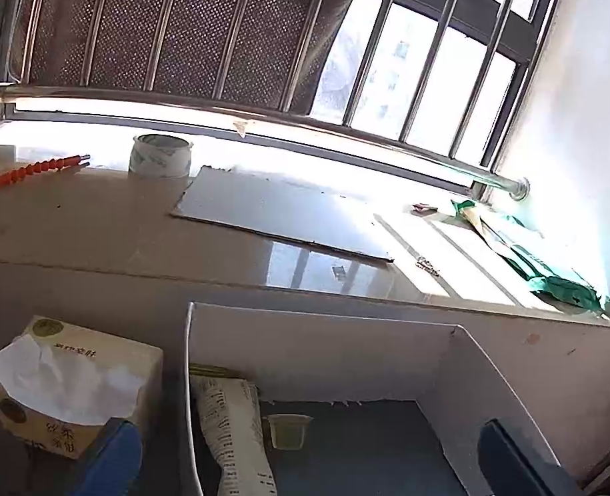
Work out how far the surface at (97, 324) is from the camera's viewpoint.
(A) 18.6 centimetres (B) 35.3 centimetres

B

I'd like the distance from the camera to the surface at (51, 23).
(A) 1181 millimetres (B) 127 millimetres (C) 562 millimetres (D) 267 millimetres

C

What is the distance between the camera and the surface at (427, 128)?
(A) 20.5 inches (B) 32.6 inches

B

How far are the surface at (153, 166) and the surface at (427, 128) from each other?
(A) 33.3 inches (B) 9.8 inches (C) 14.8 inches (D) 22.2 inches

D

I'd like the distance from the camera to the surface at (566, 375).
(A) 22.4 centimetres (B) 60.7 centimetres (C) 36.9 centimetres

B

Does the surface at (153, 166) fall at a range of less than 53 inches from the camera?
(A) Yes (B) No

A

